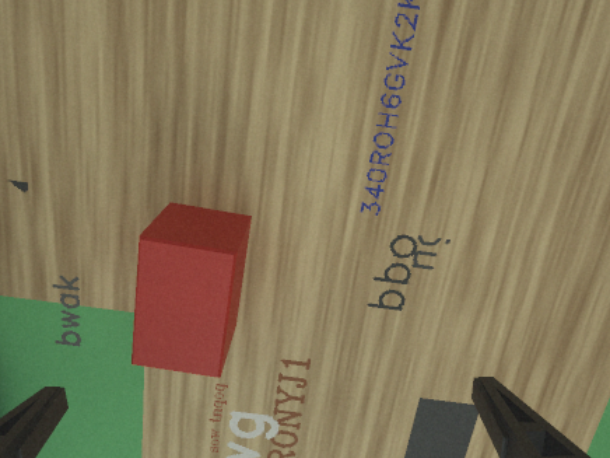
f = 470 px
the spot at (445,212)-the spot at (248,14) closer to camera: The spot at (248,14).
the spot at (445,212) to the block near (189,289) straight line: 13.7 centimetres.
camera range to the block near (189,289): 22.1 centimetres.
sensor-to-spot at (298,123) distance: 23.5 centimetres.
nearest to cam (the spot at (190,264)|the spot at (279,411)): The spot at (190,264).
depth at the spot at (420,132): 23.4 centimetres.
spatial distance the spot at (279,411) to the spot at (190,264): 13.9 centimetres.
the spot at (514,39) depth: 21.4 centimetres.
